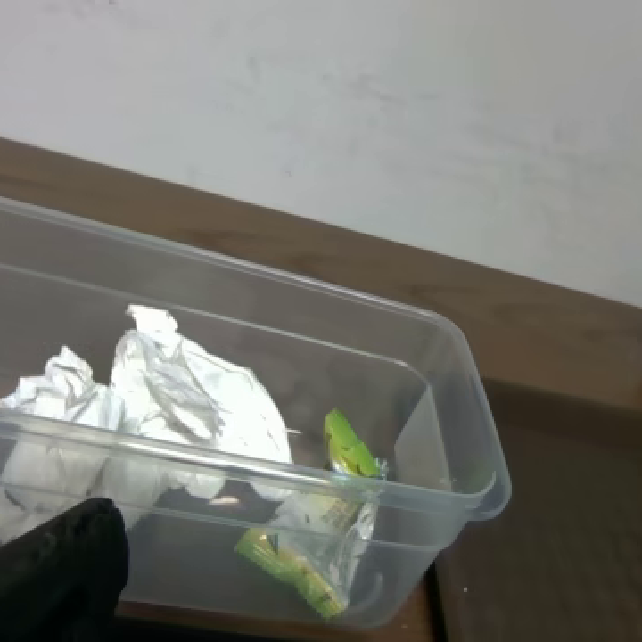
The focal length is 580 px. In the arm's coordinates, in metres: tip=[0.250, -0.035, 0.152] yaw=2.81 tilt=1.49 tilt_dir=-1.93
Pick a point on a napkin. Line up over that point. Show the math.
Napkin: pixel (148, 419)
Spot straight below the gripper: below the picture
Gap right in the picture ≈ -0.066 m
Gap up in the picture ≈ 0.127 m
Picture right, in the arm's axes = (cos(yaw), sin(yaw)) = (cos(2.81), sin(2.81)) = (-0.946, 0.326)
Picture up, in the arm's axes = (-sin(yaw), cos(yaw)) = (-0.326, -0.946)
Move = gap right × picture right + gap up × picture up = -0.066 × (-0.946, 0.326) + 0.127 × (-0.326, -0.946) = (0.021, -0.142) m
Target = tip + move = (0.250, -0.035) + (0.021, -0.142) = (0.271, -0.177) m
Distance to move = √(0.021² + (-0.142)²) = 0.144 m
Already lined up (within 0.02 m)? 0.144 ≥ 0.02, so no
